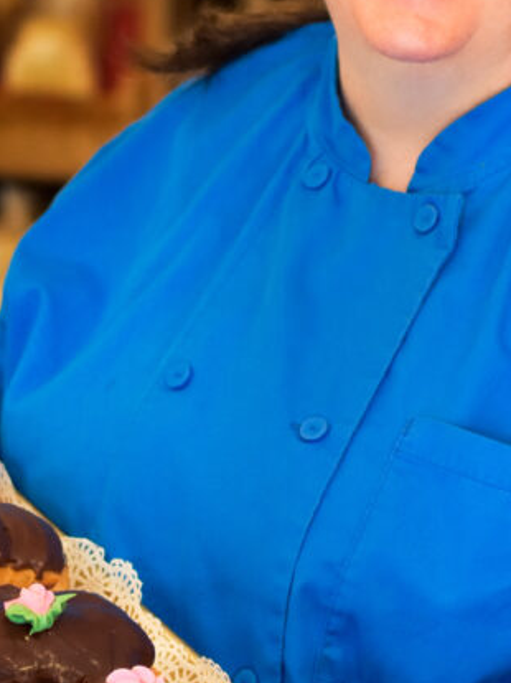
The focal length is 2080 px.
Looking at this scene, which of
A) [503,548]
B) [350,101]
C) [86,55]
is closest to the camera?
[503,548]

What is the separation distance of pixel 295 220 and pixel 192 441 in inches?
8.1

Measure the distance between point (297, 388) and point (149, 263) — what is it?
0.26 metres

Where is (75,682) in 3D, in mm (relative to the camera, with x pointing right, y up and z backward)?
(-137, -258, -1597)

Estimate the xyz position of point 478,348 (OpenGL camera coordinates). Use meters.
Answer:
(0.17, -0.01, -1.53)

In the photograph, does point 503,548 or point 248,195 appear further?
point 248,195

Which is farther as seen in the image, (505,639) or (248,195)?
(248,195)

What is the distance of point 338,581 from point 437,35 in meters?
0.41

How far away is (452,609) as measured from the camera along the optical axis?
1479 millimetres

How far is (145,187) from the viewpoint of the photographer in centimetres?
192

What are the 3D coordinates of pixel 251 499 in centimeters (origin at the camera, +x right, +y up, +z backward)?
(0, -12, -161)

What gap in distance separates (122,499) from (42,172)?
6.43ft

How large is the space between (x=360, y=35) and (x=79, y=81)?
2.06 meters

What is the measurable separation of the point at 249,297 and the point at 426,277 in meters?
0.18

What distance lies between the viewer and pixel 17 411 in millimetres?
1860

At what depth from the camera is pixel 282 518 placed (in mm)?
1574

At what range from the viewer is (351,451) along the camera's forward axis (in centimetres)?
155

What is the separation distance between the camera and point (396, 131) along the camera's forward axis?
5.49ft

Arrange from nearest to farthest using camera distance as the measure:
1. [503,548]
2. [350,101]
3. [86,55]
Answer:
[503,548]
[350,101]
[86,55]

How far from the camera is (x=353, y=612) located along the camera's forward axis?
153cm

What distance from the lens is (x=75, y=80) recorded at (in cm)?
363

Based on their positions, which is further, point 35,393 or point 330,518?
point 35,393

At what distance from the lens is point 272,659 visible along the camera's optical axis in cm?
159
